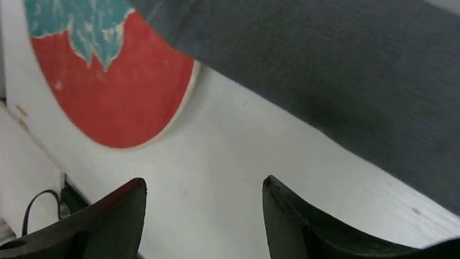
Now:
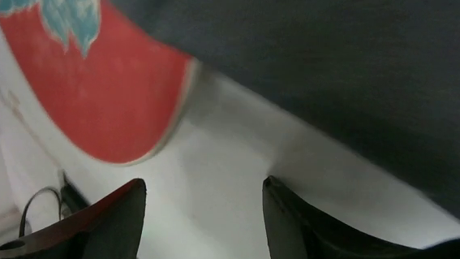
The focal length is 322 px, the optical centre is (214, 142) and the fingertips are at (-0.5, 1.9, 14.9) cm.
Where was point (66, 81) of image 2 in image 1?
[85, 88]
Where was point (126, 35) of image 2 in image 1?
[144, 53]
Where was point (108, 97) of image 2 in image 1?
[122, 101]
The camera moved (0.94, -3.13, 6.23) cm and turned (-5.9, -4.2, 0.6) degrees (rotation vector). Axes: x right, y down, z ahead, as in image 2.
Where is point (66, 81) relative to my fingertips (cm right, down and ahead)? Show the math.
In image 1: (85, 88)
Lens distortion: small
With the camera's turn undone = (85, 88) rotated by (5.9, 4.2, -0.6) degrees = (108, 56)
Disparity in x = 108 - 66 = 42 px
Pixels from centre = 108 - 214 = -106 px
Depth = (focal length × move right - pixels from centre × move ahead) / disparity = (322 × 0.94 - (-106) × 6.23) / 42 = (302.68 - (-660.38)) / 42 = 963.06 / 42 = 22.9 cm
Right of the camera ≈ -10.7 cm
Down from the camera ≈ -4.3 cm
Offset = (right, down, depth) - fingertips = (-10.7, -4.3, 22.9) - (-0.5, 1.9, 14.9) = (-10.2, -6.2, 8.0) cm
Between the fingers? no
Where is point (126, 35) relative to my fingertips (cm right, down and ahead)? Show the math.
In image 1: (144, 53)
Lens distortion: small
With the camera's turn undone = (144, 53) rotated by (5.9, 4.2, -0.6) degrees = (165, 18)
Disparity in x = 165 - 126 = 39 px
Pixels from centre = 165 - 214 = -49 px
Depth = (focal length × move right - pixels from centre × move ahead) / disparity = (322 × 0.94 - (-49) × 6.23) / 39 = (302.68 - (-305.27)) / 39 = 607.95 / 39 = 15.6 cm
Right of the camera = (x - centre x) × depth / focal length = (126 - 214) × 15.6 / 322 = -4.3 cm
Down from the camera = (y - centre y) × depth / focal length = (35 - 142) × 15.6 / 322 = -5.2 cm
Offset = (right, down, depth) - fingertips = (-4.3, -5.2, 15.6) - (-0.5, 1.9, 14.9) = (-3.8, -7.1, 0.7) cm
Between the fingers? no
